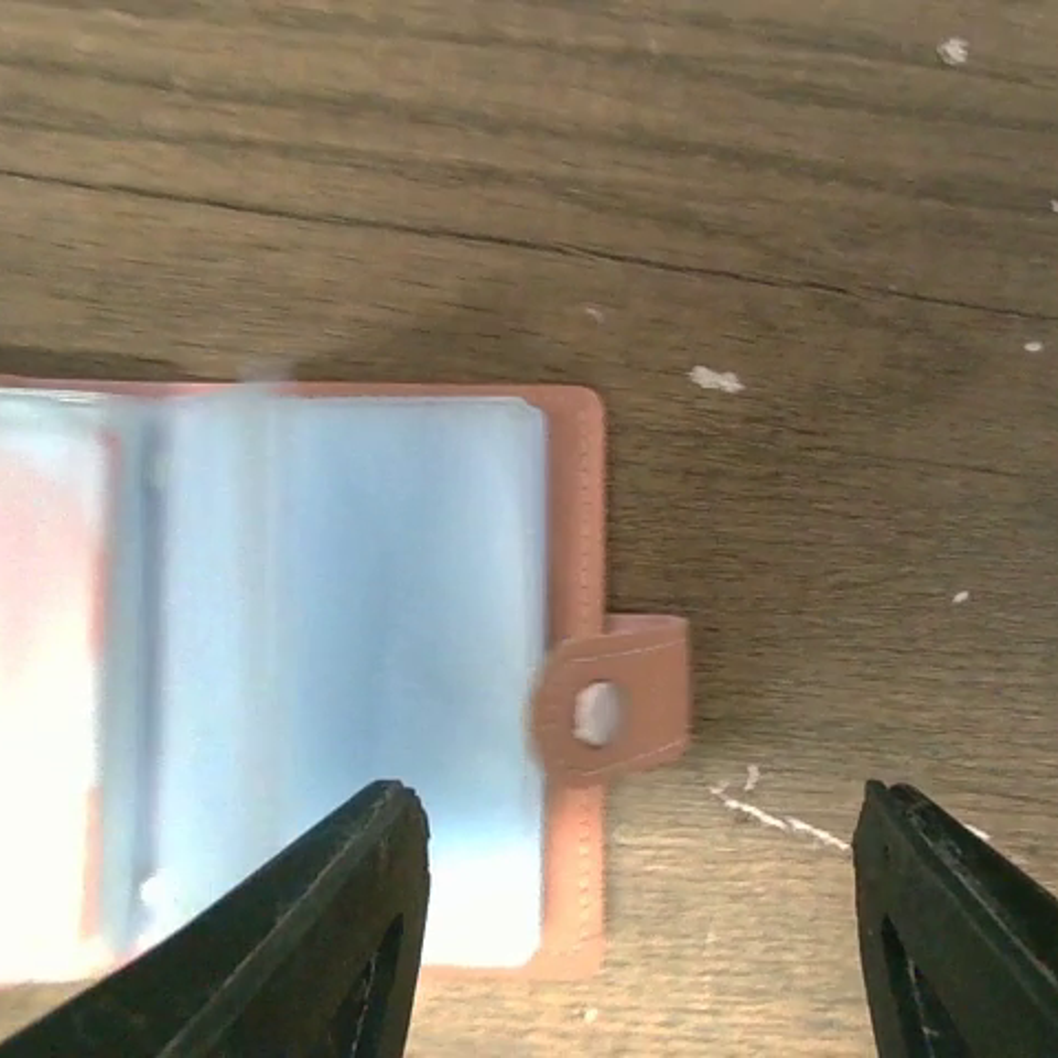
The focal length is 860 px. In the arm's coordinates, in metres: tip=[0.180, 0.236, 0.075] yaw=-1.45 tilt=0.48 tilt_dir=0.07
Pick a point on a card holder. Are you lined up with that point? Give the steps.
Card holder: at (605, 710)
Going straight down, the gripper lands at: (634, 743)
Offset right in the picture ≈ -0.005 m
Offset up in the picture ≈ 0.007 m
Picture right, in the arm's axes = (cos(yaw), sin(yaw)) = (cos(-1.45), sin(-1.45)) = (0.121, -0.993)
Picture up, in the arm's axes = (-sin(yaw), cos(yaw)) = (0.993, 0.121)
Move = offset right × picture right + offset up × picture up = -0.005 × (0.121, -0.993) + 0.007 × (0.993, 0.121) = (0.006, 0.006) m
New position = tip + move = (0.180, 0.236) + (0.006, 0.006) = (0.186, 0.242) m
Distance to move = √(0.006² + 0.006²) = 0.008 m
Lined up (within 0.02 m)? 0.008 < 0.02, so yes
